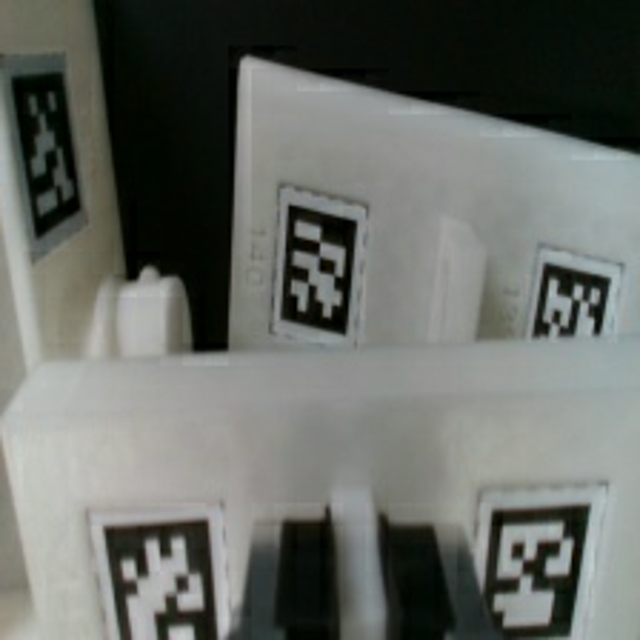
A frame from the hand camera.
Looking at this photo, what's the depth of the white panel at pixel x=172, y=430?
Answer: Roughly 7.3cm.
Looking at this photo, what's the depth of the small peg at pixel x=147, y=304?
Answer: Roughly 11.1cm.
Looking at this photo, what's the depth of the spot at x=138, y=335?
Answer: Roughly 11.0cm.
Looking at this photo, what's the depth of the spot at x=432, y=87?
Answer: Roughly 13.3cm.
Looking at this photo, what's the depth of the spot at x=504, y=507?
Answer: Roughly 7.8cm.
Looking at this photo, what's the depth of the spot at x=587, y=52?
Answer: Roughly 13.1cm.
